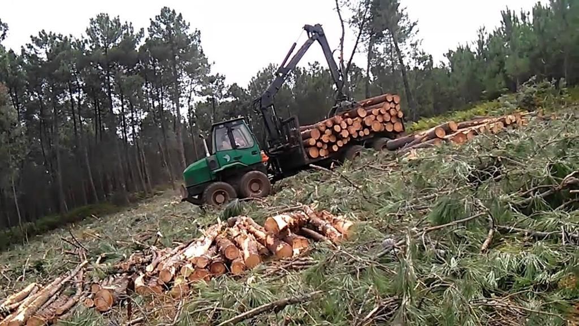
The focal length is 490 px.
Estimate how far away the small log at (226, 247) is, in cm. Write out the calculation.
Edge pixels: (217, 236), (238, 258)
Real span ≈ 26.7 cm
Span in the image = √((238 − 217)² + (258 − 236)²) = 30 px
Depth = focal length × real span ÷ span in the image = 490 × 26.7 ÷ 30 = 436.1 cm
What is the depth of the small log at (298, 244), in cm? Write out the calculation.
Edge pixels: (290, 233), (302, 252)
Real span ≈ 20.5 cm
Span in the image = √((302 − 290)² + (252 − 233)²) = 22 px
Depth = focal length × real span ÷ span in the image = 490 × 20.5 ÷ 22 = 456.6 cm
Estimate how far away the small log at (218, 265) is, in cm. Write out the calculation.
Edge pixels: (218, 255), (218, 276)
Real span ≈ 18.2 cm
Span in the image = 276 − 255 = 21 px
Depth = focal length × real span ÷ span in the image = 490 × 18.2 ÷ 21 = 424.7 cm
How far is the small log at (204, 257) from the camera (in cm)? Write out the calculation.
Edge pixels: (195, 266), (216, 251)
Real span ≈ 23.3 cm
Span in the image = √((216 − 195)² + (266 − 251)²) = 26 px
Depth = focal length × real span ÷ span in the image = 490 × 23.3 ÷ 26 = 439.1 cm
